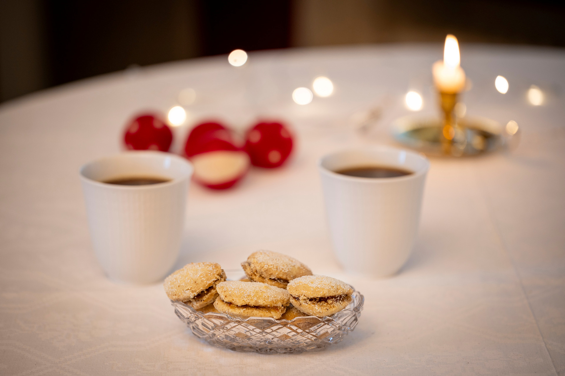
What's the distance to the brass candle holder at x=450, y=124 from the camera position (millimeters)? Around 896mm.
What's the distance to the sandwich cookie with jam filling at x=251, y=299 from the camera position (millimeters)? Around 531mm.
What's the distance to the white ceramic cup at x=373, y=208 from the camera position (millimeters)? Around 627mm.
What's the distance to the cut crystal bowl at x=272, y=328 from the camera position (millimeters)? Around 537mm.
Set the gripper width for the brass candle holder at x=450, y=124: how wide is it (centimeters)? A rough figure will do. Around 14cm across.
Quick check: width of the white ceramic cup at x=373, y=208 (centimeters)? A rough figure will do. Something like 7cm.
